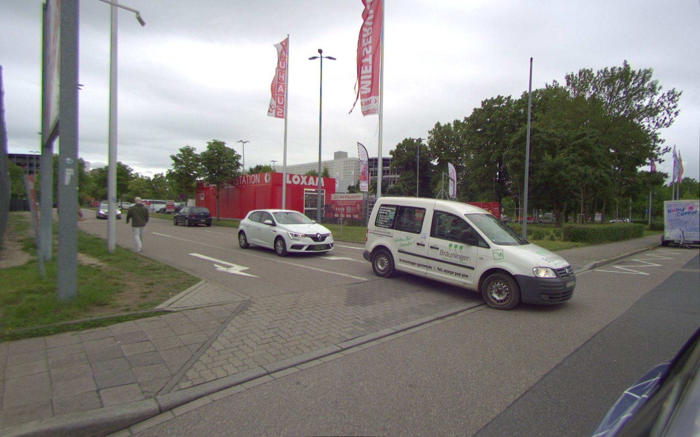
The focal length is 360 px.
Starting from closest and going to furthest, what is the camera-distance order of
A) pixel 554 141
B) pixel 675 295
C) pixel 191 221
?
pixel 675 295, pixel 191 221, pixel 554 141

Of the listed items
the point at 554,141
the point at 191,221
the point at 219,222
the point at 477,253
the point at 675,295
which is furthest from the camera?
the point at 554,141

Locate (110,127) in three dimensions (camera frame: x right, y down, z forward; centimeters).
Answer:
(-621, -221, 956)

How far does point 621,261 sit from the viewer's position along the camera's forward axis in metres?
13.1

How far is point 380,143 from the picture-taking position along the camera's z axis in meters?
16.6

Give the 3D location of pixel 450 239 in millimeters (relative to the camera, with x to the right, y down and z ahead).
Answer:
(2060, 469, 7075)

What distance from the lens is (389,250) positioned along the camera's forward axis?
814cm

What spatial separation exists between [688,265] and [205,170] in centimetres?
2921

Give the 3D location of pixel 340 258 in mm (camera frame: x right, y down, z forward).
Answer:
(-143, 1309, 11284)

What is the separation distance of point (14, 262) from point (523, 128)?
4408 cm

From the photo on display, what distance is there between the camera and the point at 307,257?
37.5 ft

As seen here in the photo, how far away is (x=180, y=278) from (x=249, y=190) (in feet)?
70.1

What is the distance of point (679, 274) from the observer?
32.3ft

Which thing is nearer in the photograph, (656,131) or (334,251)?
(334,251)

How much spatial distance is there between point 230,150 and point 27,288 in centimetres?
2608

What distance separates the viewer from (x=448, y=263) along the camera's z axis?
6.96 meters

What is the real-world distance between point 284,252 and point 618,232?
21.7 meters

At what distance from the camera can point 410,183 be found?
260 ft

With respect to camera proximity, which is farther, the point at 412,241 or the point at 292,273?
the point at 292,273

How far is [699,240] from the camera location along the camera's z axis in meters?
19.2

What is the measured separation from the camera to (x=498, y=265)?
6229 millimetres

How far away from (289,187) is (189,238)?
34.0 ft

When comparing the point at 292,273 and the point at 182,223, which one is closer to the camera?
the point at 292,273
